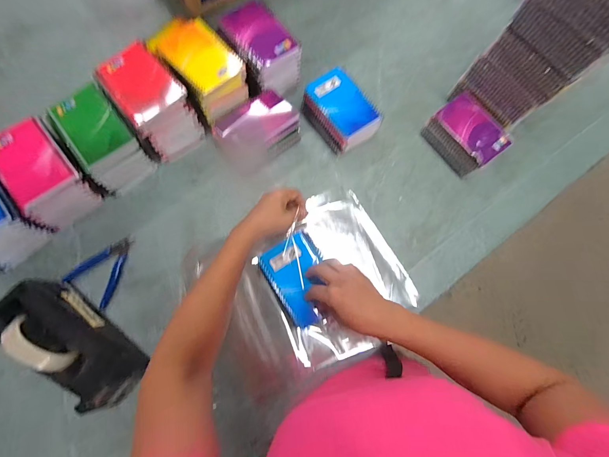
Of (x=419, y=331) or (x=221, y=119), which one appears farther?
(x=221, y=119)

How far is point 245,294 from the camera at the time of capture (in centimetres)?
50.6

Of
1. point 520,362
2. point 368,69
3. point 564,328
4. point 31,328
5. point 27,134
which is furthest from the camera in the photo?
point 564,328

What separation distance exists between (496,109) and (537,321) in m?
1.626

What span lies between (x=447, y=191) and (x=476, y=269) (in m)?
1.020

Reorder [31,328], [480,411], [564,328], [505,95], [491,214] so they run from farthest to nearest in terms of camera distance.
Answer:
[564,328], [491,214], [505,95], [31,328], [480,411]

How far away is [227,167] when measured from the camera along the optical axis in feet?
1.789

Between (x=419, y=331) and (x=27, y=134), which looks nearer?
(x=419, y=331)

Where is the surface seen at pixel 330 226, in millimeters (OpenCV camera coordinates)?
(49, -3, 540)

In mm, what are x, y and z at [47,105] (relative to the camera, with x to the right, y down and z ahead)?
(-423, -203, 483)

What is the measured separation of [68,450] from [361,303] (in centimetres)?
51.3

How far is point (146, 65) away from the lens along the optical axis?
1.575ft

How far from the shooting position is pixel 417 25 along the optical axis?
662 millimetres

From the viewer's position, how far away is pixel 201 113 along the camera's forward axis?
522 mm

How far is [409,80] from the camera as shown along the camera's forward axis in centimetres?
61.3

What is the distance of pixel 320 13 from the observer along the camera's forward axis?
662mm

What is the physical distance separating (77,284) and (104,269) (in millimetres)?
47

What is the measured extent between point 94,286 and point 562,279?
2.030 meters

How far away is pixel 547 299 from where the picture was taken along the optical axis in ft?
5.223

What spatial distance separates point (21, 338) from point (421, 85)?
0.785m

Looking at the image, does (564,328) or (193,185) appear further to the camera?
(564,328)

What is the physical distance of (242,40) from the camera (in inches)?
19.82

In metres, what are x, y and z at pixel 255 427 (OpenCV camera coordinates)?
(-0.074, 0.305, 0.451)
